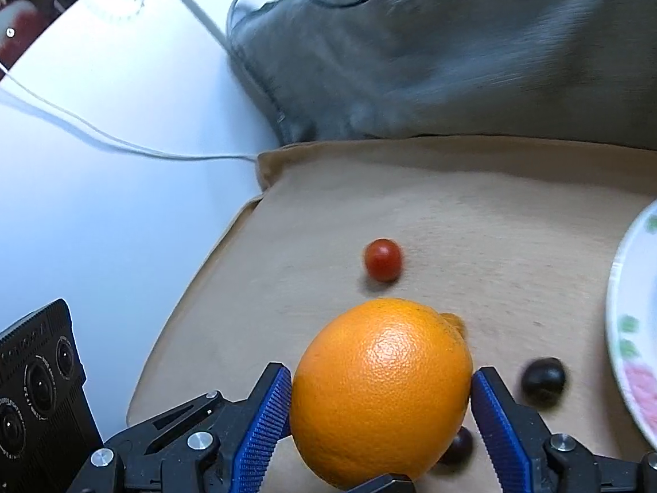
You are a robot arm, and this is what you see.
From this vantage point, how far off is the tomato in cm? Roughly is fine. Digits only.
25

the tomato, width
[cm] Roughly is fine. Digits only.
3

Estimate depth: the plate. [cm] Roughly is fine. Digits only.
12

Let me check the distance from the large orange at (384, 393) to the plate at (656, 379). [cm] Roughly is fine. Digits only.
13

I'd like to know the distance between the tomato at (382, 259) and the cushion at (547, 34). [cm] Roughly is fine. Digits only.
19

